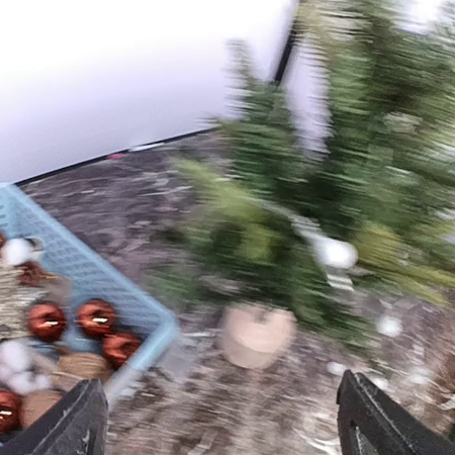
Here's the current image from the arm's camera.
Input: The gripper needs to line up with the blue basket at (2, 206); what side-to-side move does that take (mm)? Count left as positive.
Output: 280
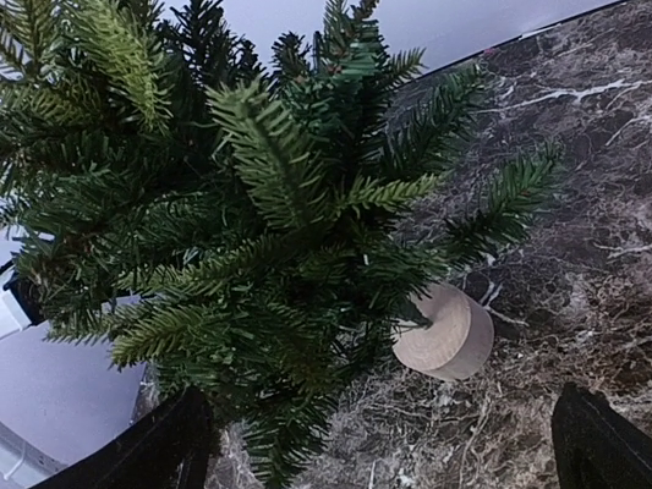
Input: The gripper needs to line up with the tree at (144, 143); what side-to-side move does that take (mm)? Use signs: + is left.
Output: 93
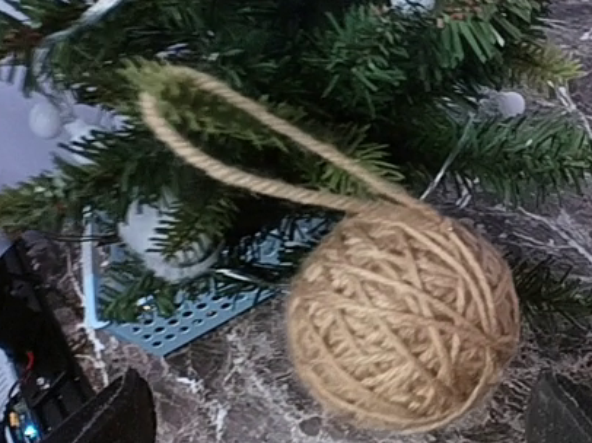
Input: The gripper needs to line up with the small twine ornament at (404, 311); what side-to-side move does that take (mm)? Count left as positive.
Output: -12
